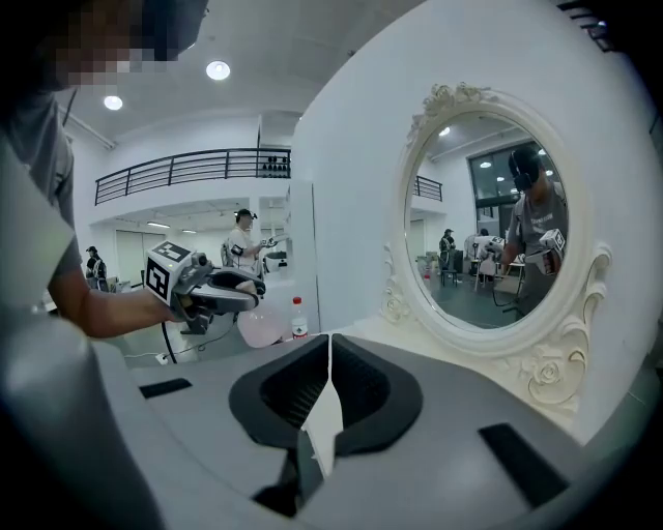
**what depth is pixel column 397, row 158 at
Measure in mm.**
463 millimeters

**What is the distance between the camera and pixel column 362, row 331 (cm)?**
57.2 centimeters

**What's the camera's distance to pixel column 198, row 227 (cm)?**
387.7 centimeters

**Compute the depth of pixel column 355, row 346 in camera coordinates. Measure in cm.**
9.1 centimeters

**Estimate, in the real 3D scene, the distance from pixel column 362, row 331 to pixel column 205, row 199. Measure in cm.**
426.0 centimeters

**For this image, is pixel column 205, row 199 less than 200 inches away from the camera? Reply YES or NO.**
YES

